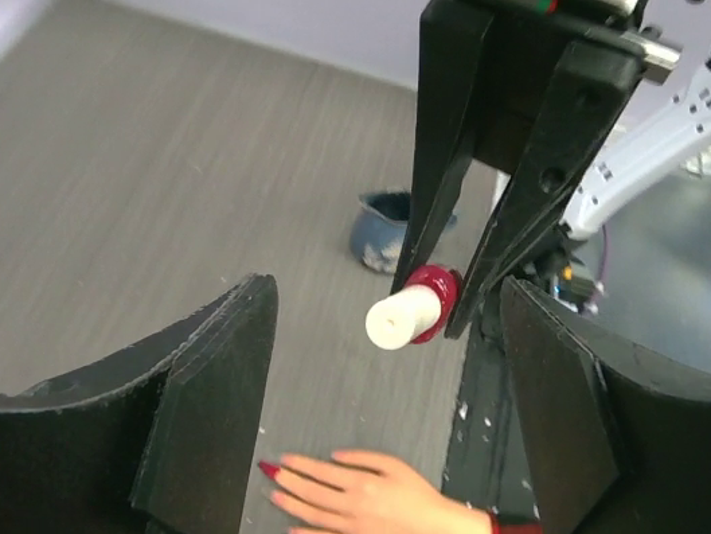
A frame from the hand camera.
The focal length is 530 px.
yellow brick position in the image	Not found.
red nail (x, y)	(268, 468)
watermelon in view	Nope.
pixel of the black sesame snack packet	Not in view.
